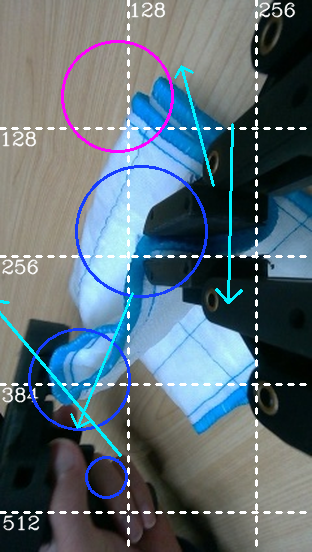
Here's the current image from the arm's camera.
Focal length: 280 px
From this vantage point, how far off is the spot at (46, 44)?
18.6 centimetres
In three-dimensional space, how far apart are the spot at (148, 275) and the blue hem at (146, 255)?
0.8 centimetres
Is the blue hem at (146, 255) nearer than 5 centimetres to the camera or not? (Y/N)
N
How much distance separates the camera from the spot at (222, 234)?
9.0 centimetres
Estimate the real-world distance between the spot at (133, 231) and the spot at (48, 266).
14.1 centimetres
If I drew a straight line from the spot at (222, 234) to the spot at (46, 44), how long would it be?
19.5 centimetres
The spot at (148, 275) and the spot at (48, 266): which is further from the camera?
the spot at (48, 266)
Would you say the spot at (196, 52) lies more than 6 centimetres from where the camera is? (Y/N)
Y
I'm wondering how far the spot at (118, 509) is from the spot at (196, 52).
25.1 centimetres
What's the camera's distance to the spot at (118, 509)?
17.0 centimetres
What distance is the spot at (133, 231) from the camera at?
14.2 centimetres
